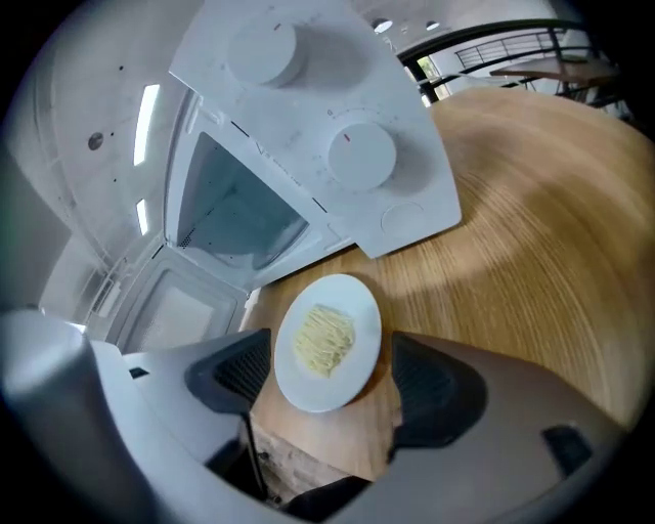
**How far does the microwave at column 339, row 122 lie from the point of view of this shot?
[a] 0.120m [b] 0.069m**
b

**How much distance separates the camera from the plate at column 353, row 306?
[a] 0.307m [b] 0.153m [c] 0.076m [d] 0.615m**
b

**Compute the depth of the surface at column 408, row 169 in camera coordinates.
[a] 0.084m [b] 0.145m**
a

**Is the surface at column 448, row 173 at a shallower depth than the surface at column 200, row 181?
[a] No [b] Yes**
b

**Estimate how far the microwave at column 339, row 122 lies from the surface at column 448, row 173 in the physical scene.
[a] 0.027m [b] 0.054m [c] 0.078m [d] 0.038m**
c

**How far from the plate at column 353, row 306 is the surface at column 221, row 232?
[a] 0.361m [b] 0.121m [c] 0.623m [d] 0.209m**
a

